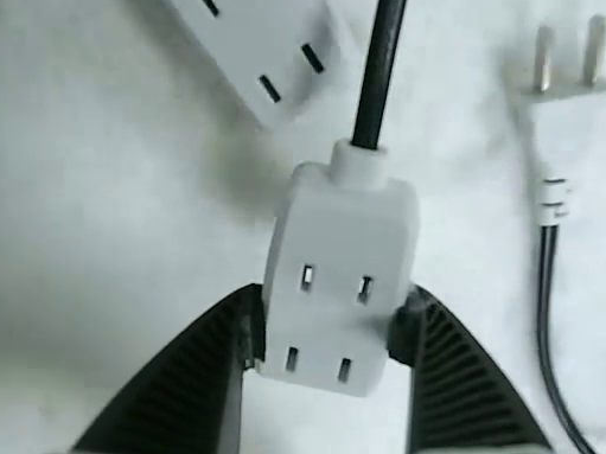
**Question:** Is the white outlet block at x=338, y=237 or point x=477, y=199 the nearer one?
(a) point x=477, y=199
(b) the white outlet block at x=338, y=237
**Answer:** b

